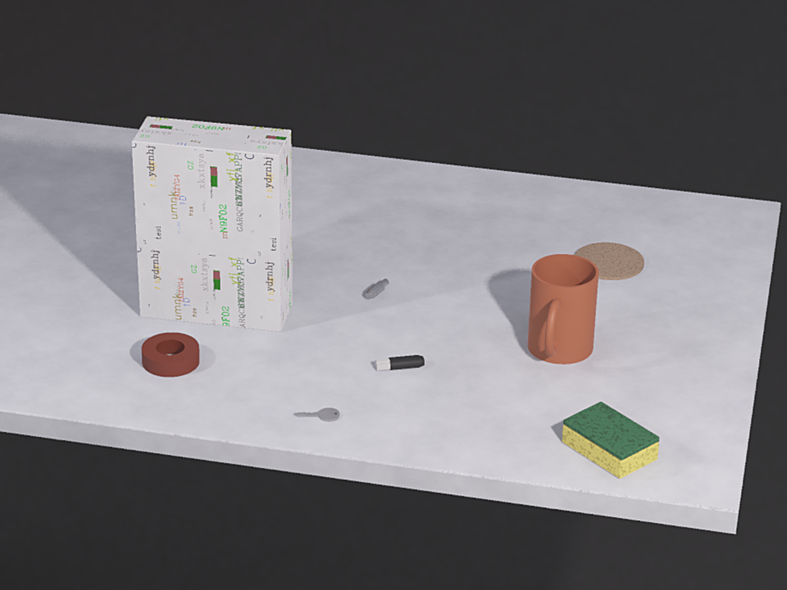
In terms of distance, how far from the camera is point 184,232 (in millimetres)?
2505

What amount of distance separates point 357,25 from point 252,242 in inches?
110.10

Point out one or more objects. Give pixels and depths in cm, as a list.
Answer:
- box [213, 223]: 249.3 cm
- plug [400, 362]: 248.2 cm

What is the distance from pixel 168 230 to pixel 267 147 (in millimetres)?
157

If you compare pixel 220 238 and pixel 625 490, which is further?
pixel 220 238

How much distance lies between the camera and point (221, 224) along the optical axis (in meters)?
2.49

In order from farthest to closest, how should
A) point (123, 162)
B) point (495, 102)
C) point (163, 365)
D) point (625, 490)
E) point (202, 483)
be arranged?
1. point (495, 102)
2. point (202, 483)
3. point (123, 162)
4. point (163, 365)
5. point (625, 490)

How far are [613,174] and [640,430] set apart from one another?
2.31 m

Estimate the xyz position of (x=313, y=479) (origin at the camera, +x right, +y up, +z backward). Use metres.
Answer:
(-0.131, -0.304, -3.675)

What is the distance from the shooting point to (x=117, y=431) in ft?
7.83

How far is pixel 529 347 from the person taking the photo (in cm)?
252.1

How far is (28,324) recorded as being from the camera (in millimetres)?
2556

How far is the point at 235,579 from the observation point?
3446mm

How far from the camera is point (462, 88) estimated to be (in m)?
4.96

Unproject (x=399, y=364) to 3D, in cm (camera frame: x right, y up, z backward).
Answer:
(0.7, -7.7, -248.1)

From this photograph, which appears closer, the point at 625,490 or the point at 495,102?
the point at 625,490

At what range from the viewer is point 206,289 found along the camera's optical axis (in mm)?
2539

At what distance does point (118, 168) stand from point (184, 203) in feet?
1.39
